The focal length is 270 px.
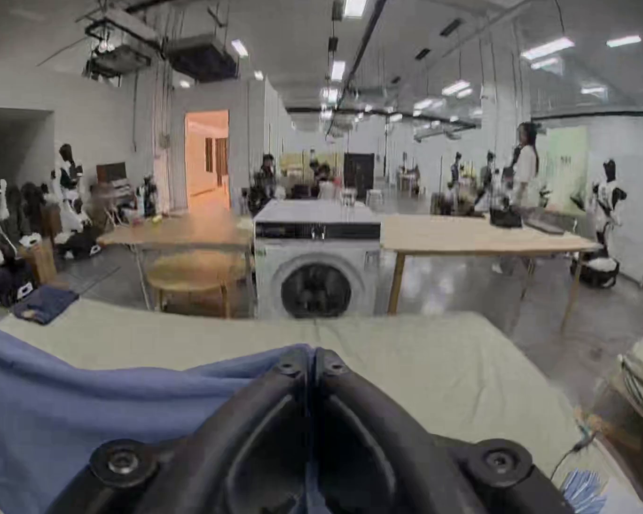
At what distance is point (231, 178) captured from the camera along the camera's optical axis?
18.908ft

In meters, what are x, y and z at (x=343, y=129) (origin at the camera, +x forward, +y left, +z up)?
(7.270, -0.688, 3.753)

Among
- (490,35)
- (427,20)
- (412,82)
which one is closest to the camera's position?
(490,35)

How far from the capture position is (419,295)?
2436 millimetres

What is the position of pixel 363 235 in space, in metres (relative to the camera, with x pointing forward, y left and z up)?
(1.206, -0.190, 0.097)

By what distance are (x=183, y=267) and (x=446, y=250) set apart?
1.60 metres

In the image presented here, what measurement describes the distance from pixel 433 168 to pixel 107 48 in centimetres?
867.9

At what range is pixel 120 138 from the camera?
14.214ft

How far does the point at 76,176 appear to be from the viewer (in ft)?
7.97

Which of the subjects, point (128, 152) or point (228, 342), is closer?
point (228, 342)

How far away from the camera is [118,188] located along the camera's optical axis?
4.05 m

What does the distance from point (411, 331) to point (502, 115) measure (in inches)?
250.88

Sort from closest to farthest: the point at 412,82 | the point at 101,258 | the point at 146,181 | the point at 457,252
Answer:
the point at 457,252 → the point at 101,258 → the point at 146,181 → the point at 412,82

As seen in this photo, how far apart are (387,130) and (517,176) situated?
490.2 cm

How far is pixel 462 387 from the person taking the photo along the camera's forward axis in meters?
0.59

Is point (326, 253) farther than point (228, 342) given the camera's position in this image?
Yes

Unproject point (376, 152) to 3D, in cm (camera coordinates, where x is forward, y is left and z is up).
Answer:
(728.6, -163.4, 301.2)

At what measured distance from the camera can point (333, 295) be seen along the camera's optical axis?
1346 mm

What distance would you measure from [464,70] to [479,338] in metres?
7.99

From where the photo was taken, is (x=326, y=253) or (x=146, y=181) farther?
(x=146, y=181)

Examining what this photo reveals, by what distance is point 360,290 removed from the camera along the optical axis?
1.30 meters

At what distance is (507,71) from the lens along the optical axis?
4204 mm

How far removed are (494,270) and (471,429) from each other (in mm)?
3062
